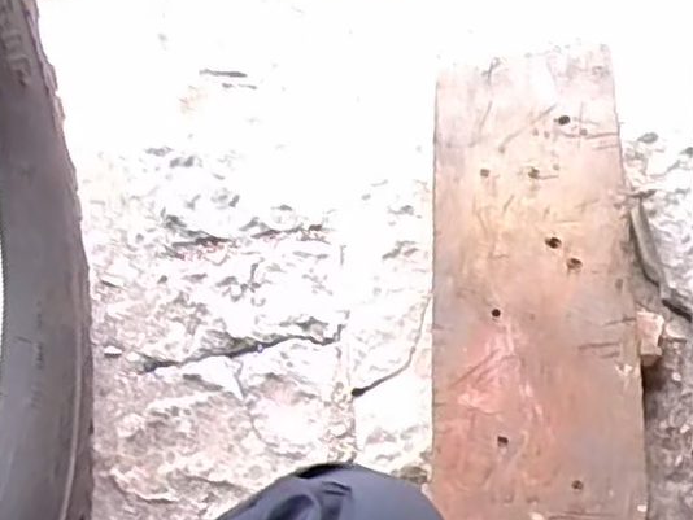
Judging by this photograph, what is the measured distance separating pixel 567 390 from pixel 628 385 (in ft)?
0.145

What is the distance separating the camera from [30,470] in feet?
1.991

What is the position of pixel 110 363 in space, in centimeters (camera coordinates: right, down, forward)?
(-20.3, 9.0, 80.6)

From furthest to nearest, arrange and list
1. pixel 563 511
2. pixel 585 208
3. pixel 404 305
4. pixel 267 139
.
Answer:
pixel 267 139, pixel 404 305, pixel 585 208, pixel 563 511

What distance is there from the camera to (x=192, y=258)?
33.29 inches

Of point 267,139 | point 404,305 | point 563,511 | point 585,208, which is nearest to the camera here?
point 563,511

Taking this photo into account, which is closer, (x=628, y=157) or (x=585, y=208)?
(x=585, y=208)

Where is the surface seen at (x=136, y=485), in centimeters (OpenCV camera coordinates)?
(-17.2, 18.6, 76.3)

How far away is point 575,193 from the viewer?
74.4 centimetres

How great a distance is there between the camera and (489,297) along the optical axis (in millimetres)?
720

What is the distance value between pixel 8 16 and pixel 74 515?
35.0 centimetres

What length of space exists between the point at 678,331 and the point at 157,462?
46.0cm

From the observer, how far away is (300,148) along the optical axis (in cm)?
89.2

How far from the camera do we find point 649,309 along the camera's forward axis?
795 millimetres

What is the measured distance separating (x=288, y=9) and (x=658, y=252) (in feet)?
1.505

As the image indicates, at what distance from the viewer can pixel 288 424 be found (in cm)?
77.5

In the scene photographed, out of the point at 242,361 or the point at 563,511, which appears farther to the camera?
the point at 242,361

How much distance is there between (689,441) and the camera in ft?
2.477

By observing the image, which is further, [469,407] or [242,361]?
[242,361]

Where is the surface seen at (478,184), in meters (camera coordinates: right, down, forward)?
(0.111, -0.063, 0.772)

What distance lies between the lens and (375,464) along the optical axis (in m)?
0.738

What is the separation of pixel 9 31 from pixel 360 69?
1.225 ft

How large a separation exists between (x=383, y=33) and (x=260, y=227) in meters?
0.261
